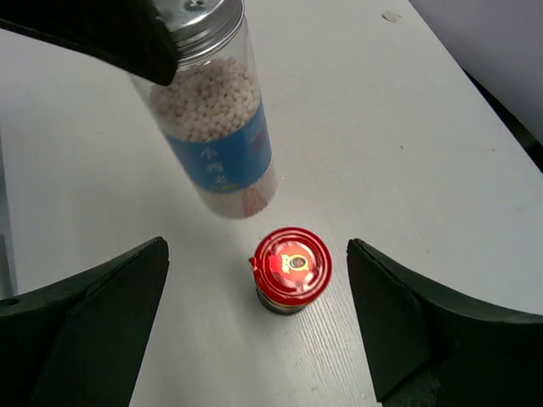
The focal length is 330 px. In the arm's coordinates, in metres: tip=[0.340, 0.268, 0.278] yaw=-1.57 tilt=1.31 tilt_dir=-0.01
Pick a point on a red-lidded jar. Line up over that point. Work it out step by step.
Red-lidded jar: at (291, 263)
Spot straight below the gripper: (256, 314)
Gap right in the picture ≈ 0.028 m
Gap up in the picture ≈ 0.026 m
Picture right, in the arm's axes = (cos(yaw), sin(yaw)) = (cos(-1.57), sin(-1.57)) = (0.001, -1.000)
Picture up, in the arm's axes = (-sin(yaw), cos(yaw)) = (1.000, 0.001)
Move = gap right × picture right + gap up × picture up = 0.028 × (0.001, -1.000) + 0.026 × (1.000, 0.001) = (0.026, -0.028) m
Goal = tip + move = (0.340, 0.268) + (0.026, -0.028) = (0.366, 0.240) m
Length of the move = √(0.026² + (-0.028)²) = 0.038 m
Lined up before the move (within 0.02 m)? 0.038 ≥ 0.02, so no
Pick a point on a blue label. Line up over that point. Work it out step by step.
Blue label: at (226, 164)
Spot straight below the gripper: (256, 314)
Gap right in the picture ≈ -0.018 m
Gap up in the picture ≈ 0.049 m
Picture right, in the arm's axes = (cos(yaw), sin(yaw)) = (cos(-1.57), sin(-1.57)) = (0.001, -1.000)
Picture up, in the arm's axes = (-sin(yaw), cos(yaw)) = (1.000, 0.001)
Move = gap right × picture right + gap up × picture up = -0.018 × (0.001, -1.000) + 0.049 × (1.000, 0.001) = (0.049, 0.018) m
Goal = tip + move = (0.340, 0.268) + (0.049, 0.018) = (0.389, 0.286) m
Length of the move = √(0.049² + 0.018²) = 0.052 m
Lined up before the move (within 0.02 m)? 0.052 ≥ 0.02, so no
